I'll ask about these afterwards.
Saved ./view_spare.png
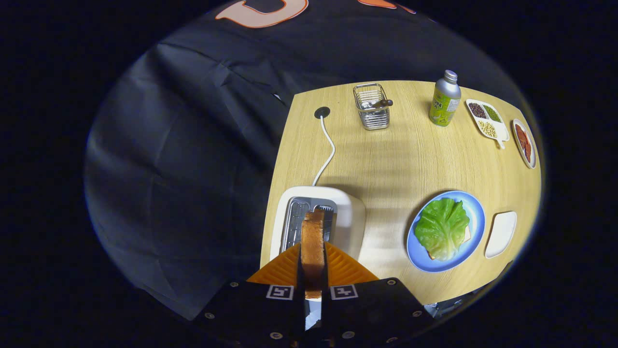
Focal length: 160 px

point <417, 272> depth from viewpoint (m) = 0.247
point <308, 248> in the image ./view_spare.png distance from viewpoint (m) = 0.107
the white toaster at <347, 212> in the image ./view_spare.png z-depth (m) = 0.205
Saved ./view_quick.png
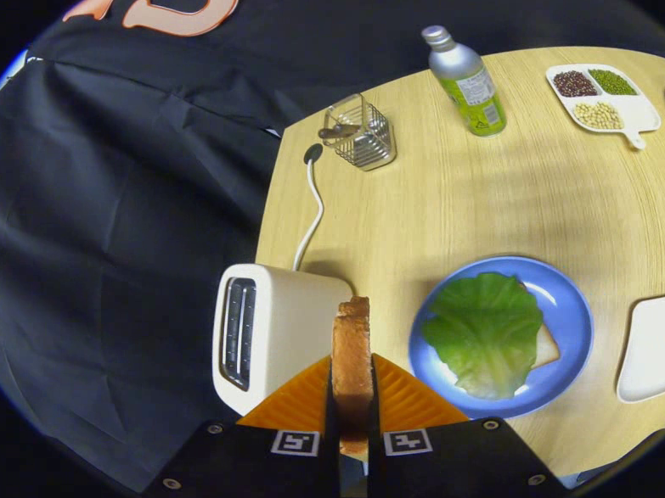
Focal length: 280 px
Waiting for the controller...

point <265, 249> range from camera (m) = 0.603
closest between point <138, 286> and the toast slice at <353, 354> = toast slice at <353, 354>
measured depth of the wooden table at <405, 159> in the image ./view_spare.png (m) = 0.338
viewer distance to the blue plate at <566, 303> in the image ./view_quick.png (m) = 0.202
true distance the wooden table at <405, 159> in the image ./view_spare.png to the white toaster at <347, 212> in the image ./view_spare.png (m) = 0.246
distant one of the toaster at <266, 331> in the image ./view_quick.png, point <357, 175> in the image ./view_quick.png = point <357, 175> in the image ./view_quick.png
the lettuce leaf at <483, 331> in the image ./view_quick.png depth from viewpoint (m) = 0.246
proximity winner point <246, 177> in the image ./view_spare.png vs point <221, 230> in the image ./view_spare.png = point <221, 230> in the image ./view_spare.png
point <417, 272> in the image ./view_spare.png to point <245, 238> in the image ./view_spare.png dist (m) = 0.741
